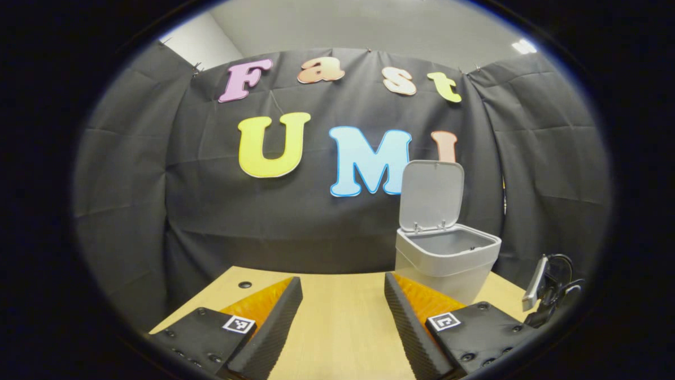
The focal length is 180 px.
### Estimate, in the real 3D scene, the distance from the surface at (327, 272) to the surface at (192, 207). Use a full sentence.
In the real scene, the surface at (327, 272) and the surface at (192, 207) are separated by 827 millimeters, point to point.

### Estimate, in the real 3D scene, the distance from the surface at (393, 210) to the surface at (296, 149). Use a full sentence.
In the real scene, the surface at (393, 210) and the surface at (296, 149) are separated by 545 millimeters, point to point.

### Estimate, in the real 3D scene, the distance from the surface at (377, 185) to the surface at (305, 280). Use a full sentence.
In the real scene, the surface at (377, 185) and the surface at (305, 280) are separated by 582 millimeters, point to point.

